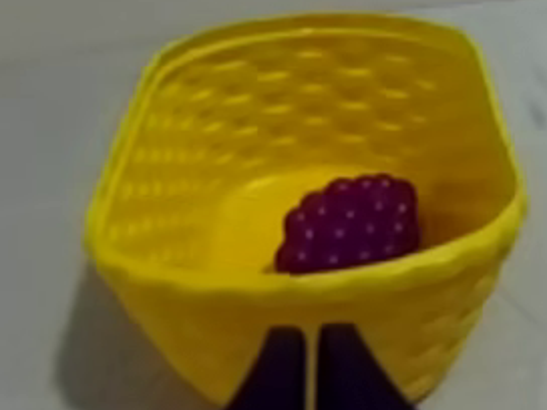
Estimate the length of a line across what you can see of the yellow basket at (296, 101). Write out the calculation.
True size: about 19.0 cm
Opposite edges: (88, 212), (525, 203)
Size in pixels = sqrt((525 - 88)^2 + (212 - 203)^2) = 437 px
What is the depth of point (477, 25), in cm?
68.6
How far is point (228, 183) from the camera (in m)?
0.508
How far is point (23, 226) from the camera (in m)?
0.526
